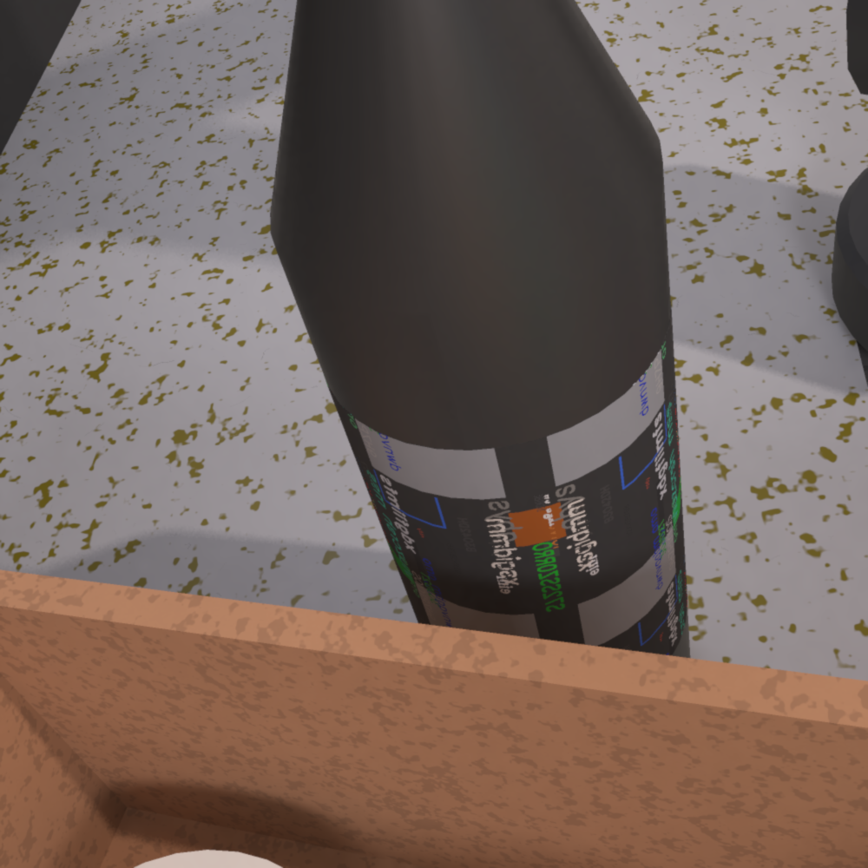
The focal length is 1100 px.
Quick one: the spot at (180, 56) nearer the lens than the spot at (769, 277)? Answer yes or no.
No
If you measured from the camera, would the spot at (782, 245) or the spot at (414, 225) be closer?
The spot at (414, 225)
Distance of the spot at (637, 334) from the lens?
20.8 cm
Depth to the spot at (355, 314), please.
19.4 cm
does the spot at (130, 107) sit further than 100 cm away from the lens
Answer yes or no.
No
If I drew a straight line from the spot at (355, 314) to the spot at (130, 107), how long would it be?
51.7 cm
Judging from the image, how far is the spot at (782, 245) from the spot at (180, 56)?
40.8 cm
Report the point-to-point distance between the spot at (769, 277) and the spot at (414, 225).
30.2 cm
